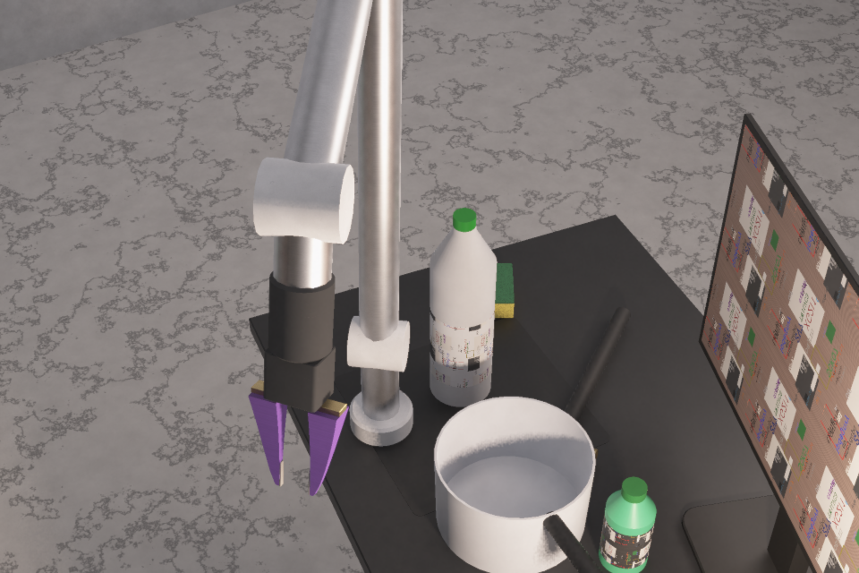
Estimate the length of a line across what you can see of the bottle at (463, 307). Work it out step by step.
Physical span ≈ 8.6 cm
Opposite edges: (429, 306), (494, 308)
Span in the image = √((494 - 429)² + (308 - 306)²) = 65 px
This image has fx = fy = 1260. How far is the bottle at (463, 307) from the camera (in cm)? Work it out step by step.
Depth = focal length × physical span / span in the image = 1260 × 8.6 / 65 = 166.7 cm
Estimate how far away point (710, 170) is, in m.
3.47
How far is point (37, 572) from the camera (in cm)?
248.2
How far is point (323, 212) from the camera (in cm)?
102.6
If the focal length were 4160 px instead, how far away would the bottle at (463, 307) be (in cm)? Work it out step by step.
Depth = focal length × physical span / span in the image = 4160 × 8.6 / 65 = 550.4 cm
